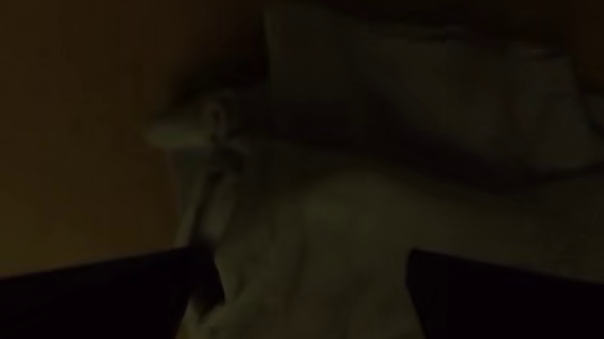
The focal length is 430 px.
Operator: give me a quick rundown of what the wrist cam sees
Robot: It's a dim, blurry view of a rumpled piece of fabric lying on a flat surface. The cloth fills most of the middle and right, with bare surface showing on the left. Two dark gripper fingers come in from the bottom corners.
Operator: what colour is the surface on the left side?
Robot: It looks brownish-orange in the low light.
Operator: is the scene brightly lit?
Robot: No, the image is very dark.
Operator: distance camera the point seen at (328, 269)
Tell me briefly.
Robot: Estimated at 0.173 m.
Operator: How much larger is the depth of pixel (553, 31) than that of pixel (366, 120)? Answer in a sentence.
Robot: My estimate is 0.036 m.
